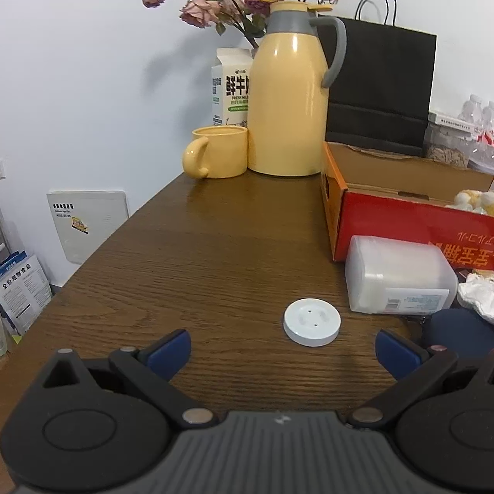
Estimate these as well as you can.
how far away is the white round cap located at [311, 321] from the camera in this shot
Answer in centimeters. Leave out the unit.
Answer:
20.1
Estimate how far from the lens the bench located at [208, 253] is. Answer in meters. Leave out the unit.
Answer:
0.283
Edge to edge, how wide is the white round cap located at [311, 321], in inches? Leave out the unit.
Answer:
1.6
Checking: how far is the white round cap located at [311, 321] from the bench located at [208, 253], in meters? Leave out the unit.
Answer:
0.135
